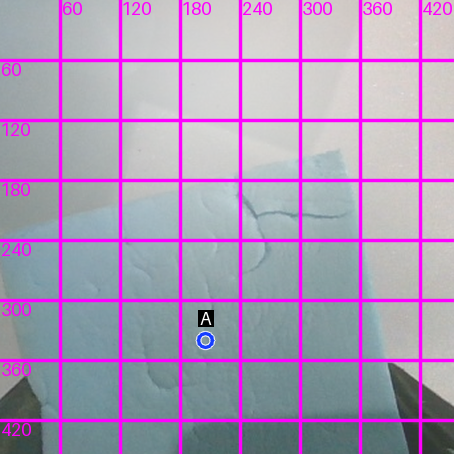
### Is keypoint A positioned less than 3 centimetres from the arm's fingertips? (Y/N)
Y.

